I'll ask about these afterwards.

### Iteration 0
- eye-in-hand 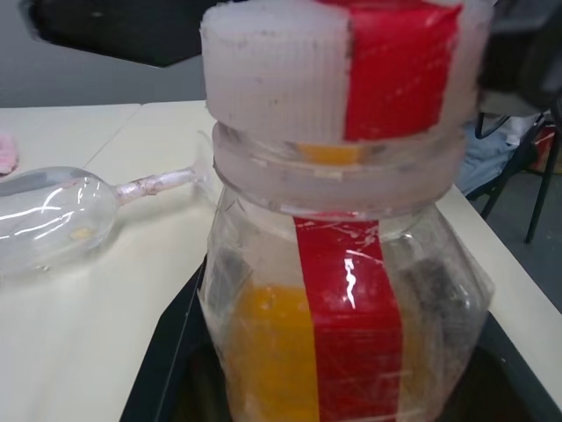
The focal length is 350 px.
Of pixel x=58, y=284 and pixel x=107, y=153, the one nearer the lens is pixel x=58, y=284.
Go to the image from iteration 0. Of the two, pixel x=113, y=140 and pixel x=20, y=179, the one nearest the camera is pixel x=20, y=179.

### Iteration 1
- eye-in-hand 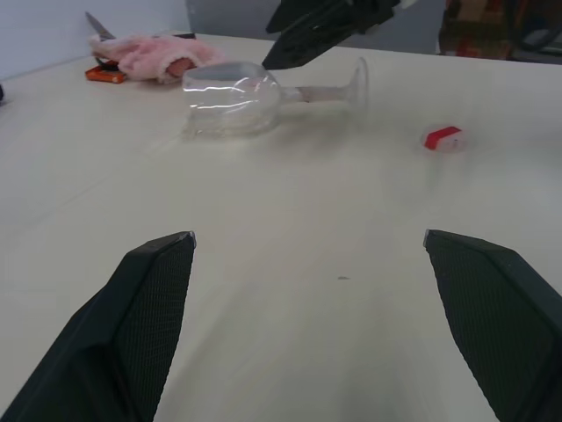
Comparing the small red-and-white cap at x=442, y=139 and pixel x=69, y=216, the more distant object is the small red-and-white cap at x=442, y=139.
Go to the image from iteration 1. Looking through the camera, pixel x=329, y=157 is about 325 millimeters away.
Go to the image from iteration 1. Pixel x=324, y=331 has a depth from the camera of 181 millimeters.
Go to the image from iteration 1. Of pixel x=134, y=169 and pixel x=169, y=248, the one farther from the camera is pixel x=134, y=169.
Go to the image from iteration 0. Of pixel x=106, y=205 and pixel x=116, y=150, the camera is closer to pixel x=106, y=205.
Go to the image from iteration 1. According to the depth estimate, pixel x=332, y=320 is 187 millimeters from the camera.
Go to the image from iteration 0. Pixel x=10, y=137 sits 488 millimeters from the camera.
